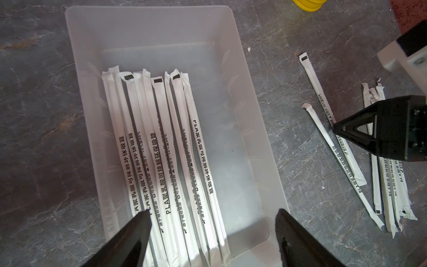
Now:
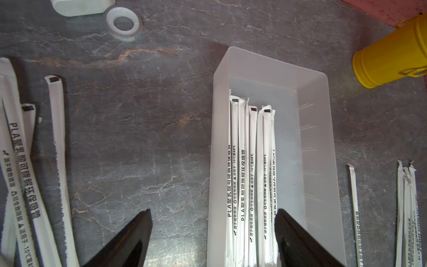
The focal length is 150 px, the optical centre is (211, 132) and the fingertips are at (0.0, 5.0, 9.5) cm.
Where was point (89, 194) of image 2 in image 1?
out of view
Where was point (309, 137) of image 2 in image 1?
[238, 92]
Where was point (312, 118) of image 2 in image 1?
[233, 68]
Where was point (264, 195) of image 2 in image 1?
[193, 175]
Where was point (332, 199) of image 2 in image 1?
[268, 155]
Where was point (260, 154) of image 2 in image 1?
[176, 130]
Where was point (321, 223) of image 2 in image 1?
[267, 185]
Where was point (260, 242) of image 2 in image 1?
[198, 229]
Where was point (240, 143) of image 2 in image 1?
[147, 126]
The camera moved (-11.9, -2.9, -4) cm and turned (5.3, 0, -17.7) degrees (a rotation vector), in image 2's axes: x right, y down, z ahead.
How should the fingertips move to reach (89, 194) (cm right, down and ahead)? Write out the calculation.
Same point in image 1: out of view, so can't triangulate
Estimated depth ≈ 16.8 cm
Right of the camera ≈ -13.7 cm
Down from the camera ≈ 6.6 cm
From the fingertips = (right, down, depth) - fingertips = (-13.7, 6.6, 16.8) - (0.0, 5.0, 9.5) = (-13.7, 1.6, 7.3) cm
Between the fingers? no
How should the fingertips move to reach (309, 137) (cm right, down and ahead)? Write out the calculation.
Same point in image 1: (238, 92)
Lens distortion: small
Corrected for the turn = (238, 92) rotated by (-5.3, 0, 17.7) degrees = (246, 116)
Shift in x = 246 - 309 = -63 px
Pixels from centre = 246 - 211 = 35 px
Depth = (focal length · move right - pixels from centre · move ahead) / shift = (150 · (-11.9) - 35 · (-4)) / (-63) = (-1785 - (-140)) / (-63) = -1645 / (-63) = 26.1 cm
Right of the camera = (x - centre x) · depth / focal length = (309 - 211) · 26.1 / 150 = 17.1 cm
Down from the camera = (y - centre y) · depth / focal length = (137 - 132) · 26.1 / 150 = 0.9 cm
From the fingertips = (right, down, depth) - fingertips = (17.1, 0.9, 26.1) - (0.0, 5.0, 9.5) = (17.1, -4.1, 16.6) cm
Between the fingers? no
